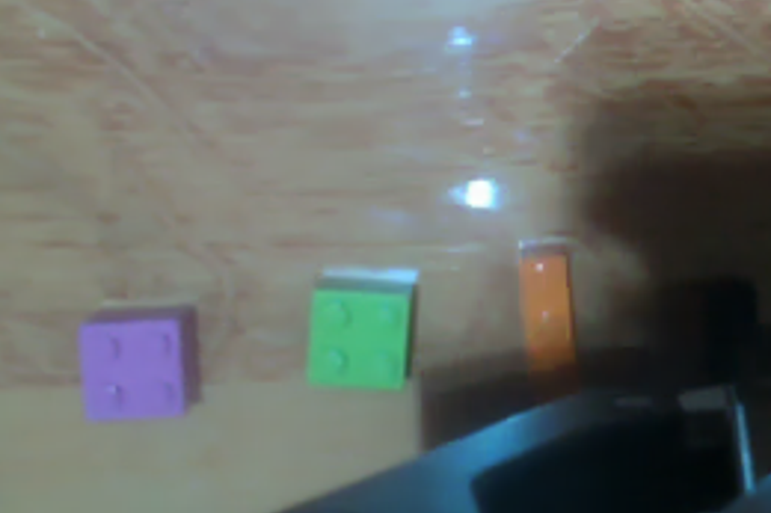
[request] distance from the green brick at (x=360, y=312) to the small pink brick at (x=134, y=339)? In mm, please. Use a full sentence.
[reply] Measured point to point, the green brick at (x=360, y=312) and the small pink brick at (x=134, y=339) are 37 mm apart.
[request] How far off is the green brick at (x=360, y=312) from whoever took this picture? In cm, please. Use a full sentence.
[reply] The camera is separated from the green brick at (x=360, y=312) by 22.4 cm.
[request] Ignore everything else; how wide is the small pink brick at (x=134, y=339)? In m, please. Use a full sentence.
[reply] Edge to edge, the small pink brick at (x=134, y=339) spans 0.018 m.
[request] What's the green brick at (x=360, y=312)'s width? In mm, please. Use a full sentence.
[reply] To fit around the green brick at (x=360, y=312), the fingers should spread 16 mm.
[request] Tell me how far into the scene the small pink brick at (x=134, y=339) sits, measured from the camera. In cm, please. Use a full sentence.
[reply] The camera is separated from the small pink brick at (x=134, y=339) by 22.1 cm.
